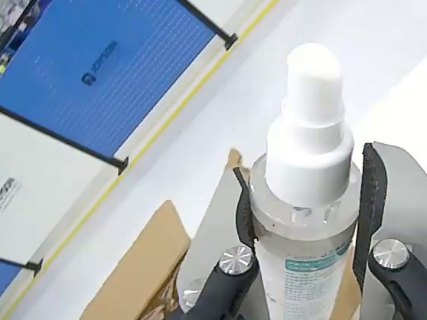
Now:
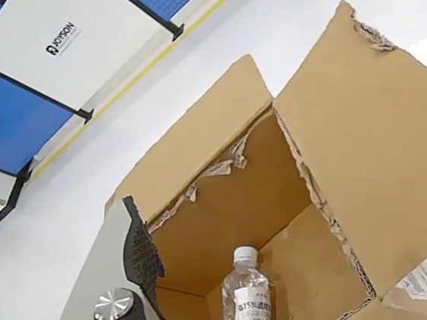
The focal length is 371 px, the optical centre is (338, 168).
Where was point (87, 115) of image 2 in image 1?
[36, 267]
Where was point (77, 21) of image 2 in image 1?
[18, 174]
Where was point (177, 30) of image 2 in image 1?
[122, 164]
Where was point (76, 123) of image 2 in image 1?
[25, 278]
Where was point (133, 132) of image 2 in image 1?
[85, 277]
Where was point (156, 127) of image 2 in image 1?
[109, 267]
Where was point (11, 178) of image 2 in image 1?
out of view
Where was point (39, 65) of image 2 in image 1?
out of view
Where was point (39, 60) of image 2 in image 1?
out of view
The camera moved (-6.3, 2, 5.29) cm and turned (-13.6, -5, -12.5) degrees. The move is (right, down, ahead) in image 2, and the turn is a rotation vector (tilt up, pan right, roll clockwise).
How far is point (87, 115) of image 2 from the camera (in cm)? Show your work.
Match in image 1: (36, 267)
Lens distortion: small
With the camera's turn undone = (36, 267) rotated by (13.6, 5, 12.5) degrees = (86, 115)
Shift in x = 86 - 87 = -1 px, too small to triangulate
Depth by eye: about 365.7 cm
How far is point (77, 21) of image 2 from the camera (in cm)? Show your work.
Match in image 1: (18, 174)
Lens distortion: too large to triangulate
Depth by eye: about 292.2 cm
